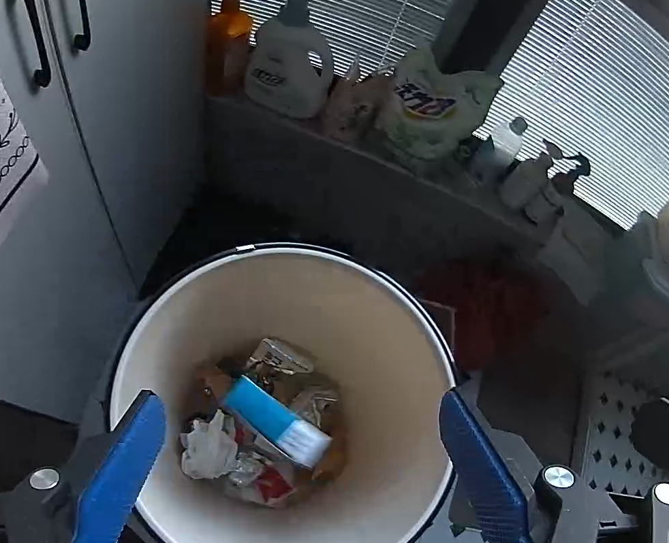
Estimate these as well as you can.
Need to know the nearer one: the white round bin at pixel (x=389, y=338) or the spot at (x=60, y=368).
white round bin at pixel (x=389, y=338)
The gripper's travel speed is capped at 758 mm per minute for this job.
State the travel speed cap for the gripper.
758 mm per minute
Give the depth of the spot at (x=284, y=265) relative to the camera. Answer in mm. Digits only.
312
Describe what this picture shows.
A gripper with two blue-padded fingers is held over a round bin with some rubbish in it, near pale cabinet doors and a window ledge lined with bottles.
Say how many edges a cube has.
12 edges
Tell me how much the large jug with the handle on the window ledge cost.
I can't tell what the jug cost from a photo.
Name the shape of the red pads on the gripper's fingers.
The pads are blue, and look long and flat.
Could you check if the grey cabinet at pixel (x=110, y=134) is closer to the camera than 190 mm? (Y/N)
N
